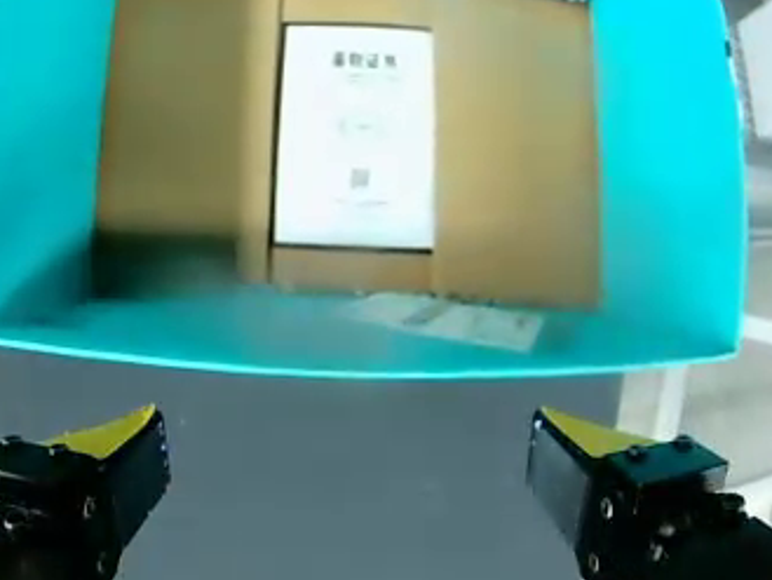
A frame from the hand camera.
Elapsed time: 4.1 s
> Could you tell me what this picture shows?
Two gripper jaws with yellow parts are in front of a bright teal container holding brown cardboard and a white printed sheet.
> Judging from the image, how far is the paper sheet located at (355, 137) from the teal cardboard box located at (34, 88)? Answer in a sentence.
The distance of the paper sheet located at (355, 137) from the teal cardboard box located at (34, 88) is about 22.1cm.
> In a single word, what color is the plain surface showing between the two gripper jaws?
Gray
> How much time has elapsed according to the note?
The elapsed time is 4.1 s.
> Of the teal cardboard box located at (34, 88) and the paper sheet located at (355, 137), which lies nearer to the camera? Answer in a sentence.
Depth-wise, of the teal cardboard box located at (34, 88) and the paper sheet located at (355, 137), the nearer is the teal cardboard box.
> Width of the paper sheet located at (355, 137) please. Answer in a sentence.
The paper sheet located at (355, 137) is roughly 11.1cm across.
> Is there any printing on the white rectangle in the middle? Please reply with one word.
Yes
